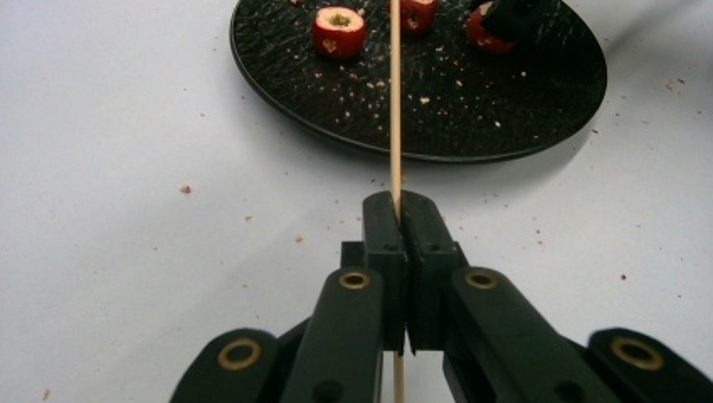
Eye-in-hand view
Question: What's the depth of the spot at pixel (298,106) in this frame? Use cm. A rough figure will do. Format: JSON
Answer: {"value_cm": 16}

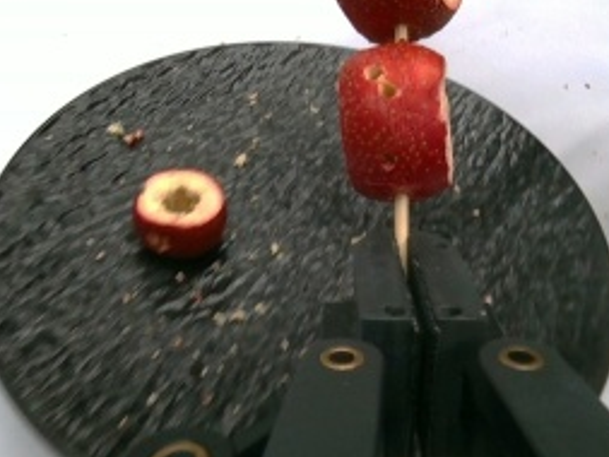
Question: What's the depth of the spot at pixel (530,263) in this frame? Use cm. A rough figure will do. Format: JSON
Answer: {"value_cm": 18}

